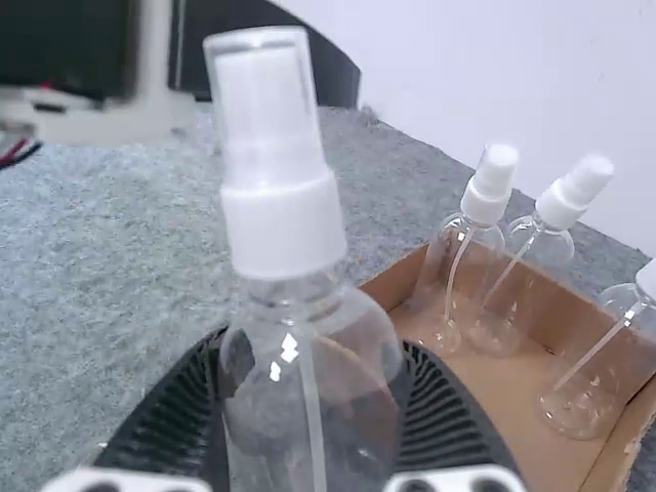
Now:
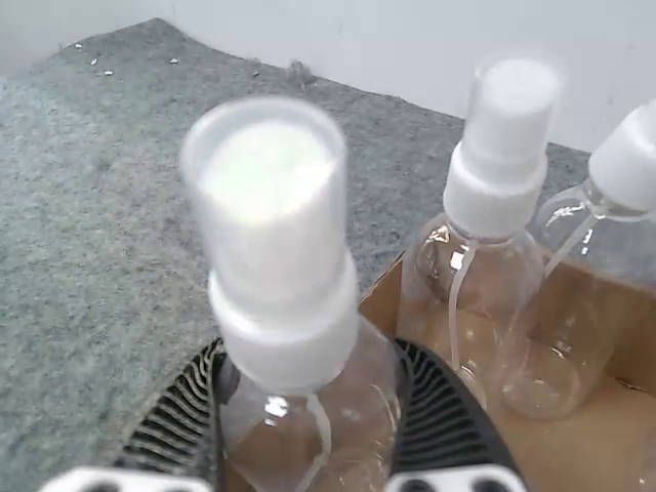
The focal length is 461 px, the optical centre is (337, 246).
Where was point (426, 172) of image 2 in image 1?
[449, 204]
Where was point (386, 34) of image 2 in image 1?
[439, 102]
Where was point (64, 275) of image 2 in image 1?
[196, 217]
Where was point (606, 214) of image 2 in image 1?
[542, 229]
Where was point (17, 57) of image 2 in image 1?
hidden
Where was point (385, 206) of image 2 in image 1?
[416, 220]
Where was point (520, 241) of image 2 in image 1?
[494, 231]
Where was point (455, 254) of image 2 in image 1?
[460, 234]
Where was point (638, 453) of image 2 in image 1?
[545, 385]
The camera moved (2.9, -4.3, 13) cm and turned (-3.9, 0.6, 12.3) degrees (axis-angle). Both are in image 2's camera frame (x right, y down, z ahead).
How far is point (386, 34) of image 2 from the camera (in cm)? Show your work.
In image 1: (439, 102)
Lens distortion: small
Corrected for the turn = (439, 102) rotated by (3.9, -0.6, -12.3) degrees = (399, 49)
Parallax in y = 49 − 34 = 15 px
Pixels from centre = 49 − 246 = -197 px
Depth = (focal length × move down − pixels from centre × move ahead) / parallax = (461 × (-4.3) − (-197) × 13) / 15 = (-1982.3 − (-2561)) / 15 = 578.7 / 15 = 38.6 cm
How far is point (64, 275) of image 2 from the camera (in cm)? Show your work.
In image 1: (196, 217)
Lens distortion: small
Corrected for the turn = (196, 217) rotated by (3.9, -0.6, -12.3) degrees = (184, 217)
Parallax in x = 184 − 64 = 120 px
Pixels from centre = 184 − 337 = -153 px
Depth = (focal length × move right − pixels from centre × move ahead) / parallax = (461 × 2.9 − (-153) × 13) / 120 = (1336.9 − (-1989)) / 120 = 3325.9 / 120 = 27.7 cm
